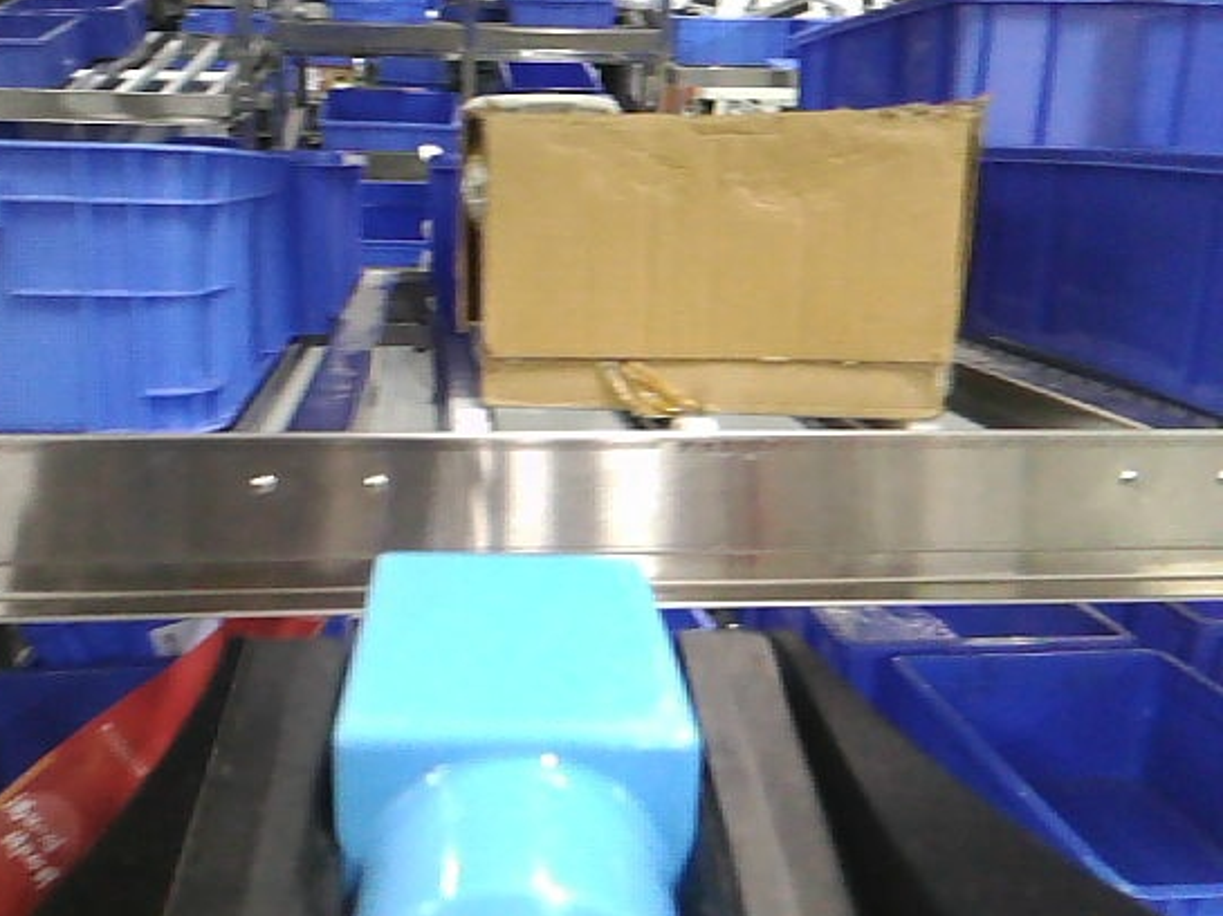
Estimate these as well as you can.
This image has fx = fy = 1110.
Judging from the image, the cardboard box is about 344 mm long.
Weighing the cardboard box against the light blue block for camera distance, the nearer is the light blue block.
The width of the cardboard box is 187 mm.
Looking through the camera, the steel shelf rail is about 606 mm away.
